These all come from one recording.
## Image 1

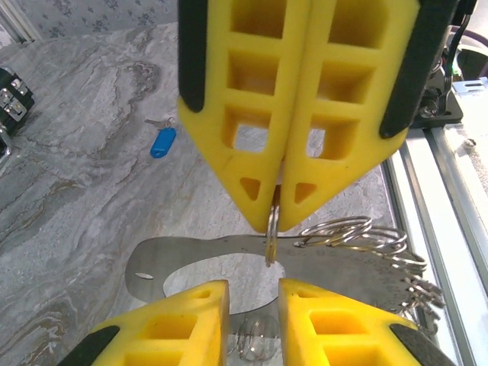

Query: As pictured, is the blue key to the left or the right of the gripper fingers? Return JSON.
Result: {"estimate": "left"}
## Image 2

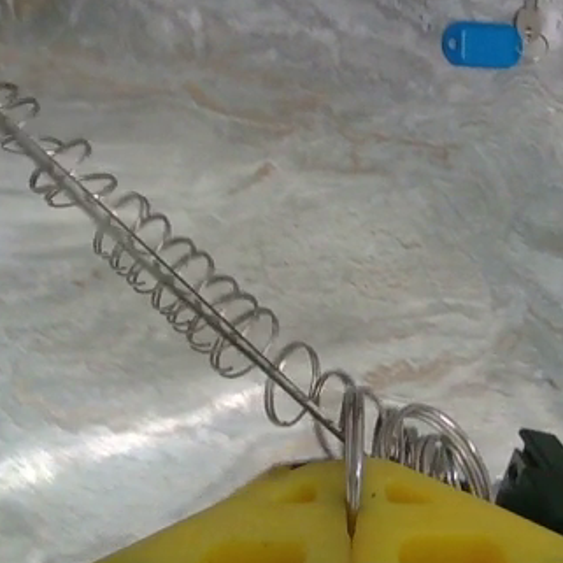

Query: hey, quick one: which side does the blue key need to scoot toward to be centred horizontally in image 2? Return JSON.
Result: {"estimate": "left"}
